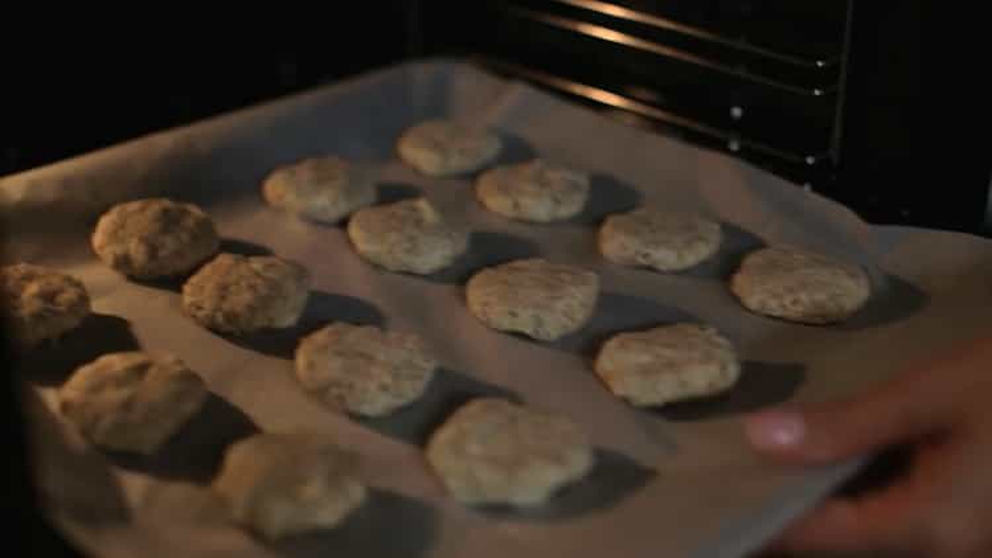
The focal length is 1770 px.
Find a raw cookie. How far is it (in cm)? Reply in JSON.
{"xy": [508, 454], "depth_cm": 62.0}
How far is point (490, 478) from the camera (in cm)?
60.9
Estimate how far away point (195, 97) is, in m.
0.802
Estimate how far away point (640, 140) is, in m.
0.802
